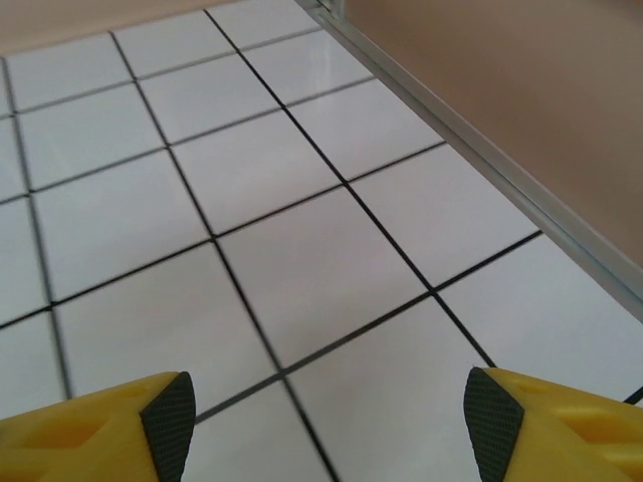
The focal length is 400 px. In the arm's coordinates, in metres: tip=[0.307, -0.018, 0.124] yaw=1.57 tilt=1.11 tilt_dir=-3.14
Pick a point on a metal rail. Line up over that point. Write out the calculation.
Metal rail: at (482, 162)
Where the gripper would land: (332, 466)
Error right in the image: about 0.120 m
Error up in the image: about 0.203 m
Image right, in the arm's axes = (cos(yaw), sin(yaw)) = (cos(1.57), sin(1.57)) = (0.001, 1.000)
Image up, in the arm's axes = (-sin(yaw), cos(yaw)) = (-1.000, 0.001)
Move = error right * image right + error up * image up = 0.120 * (0.001, 1.000) + 0.203 * (-1.000, 0.001) = (-0.203, 0.120) m
Goal = tip + move = (0.307, -0.018) + (-0.203, 0.120) = (0.104, 0.102) m
Distance to move = sqrt((-0.203)^2 + 0.120^2) = 0.236 m
Lined up before moving (within 0.02 m)? 0.236 >= 0.02, so no
